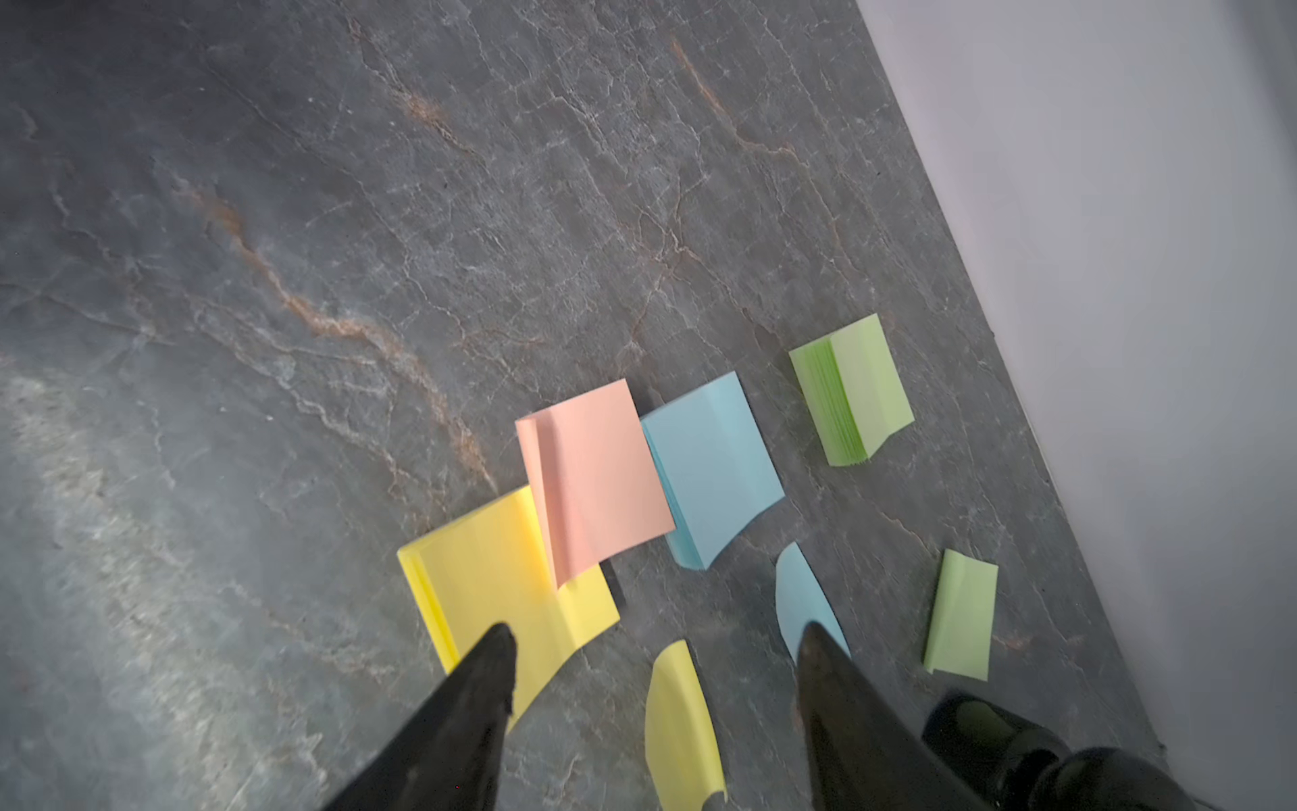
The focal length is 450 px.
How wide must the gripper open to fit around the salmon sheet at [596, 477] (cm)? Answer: About 6.2 centimeters.
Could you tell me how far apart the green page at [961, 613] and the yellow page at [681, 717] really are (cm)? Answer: About 21.9 centimeters.
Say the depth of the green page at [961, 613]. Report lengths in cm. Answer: About 32.1 centimeters.
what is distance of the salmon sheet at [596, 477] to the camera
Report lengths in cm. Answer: About 22.7 centimeters.
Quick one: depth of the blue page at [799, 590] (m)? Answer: About 0.277 meters.
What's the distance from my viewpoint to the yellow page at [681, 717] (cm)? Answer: About 24.1 centimeters.
